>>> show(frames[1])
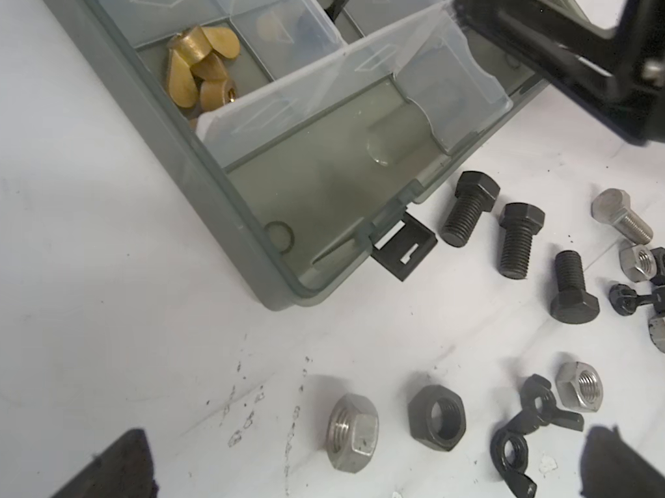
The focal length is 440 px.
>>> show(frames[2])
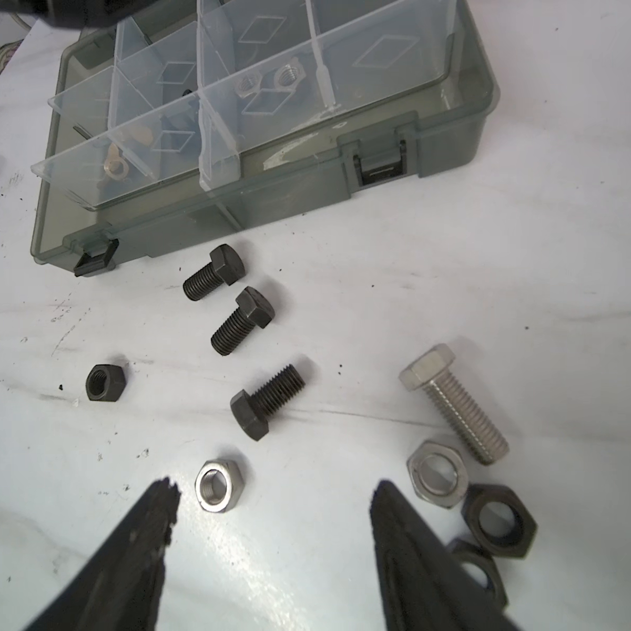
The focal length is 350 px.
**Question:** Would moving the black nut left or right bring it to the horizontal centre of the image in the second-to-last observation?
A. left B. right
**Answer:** A.

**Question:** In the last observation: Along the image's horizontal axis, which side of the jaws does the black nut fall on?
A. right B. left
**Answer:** A.

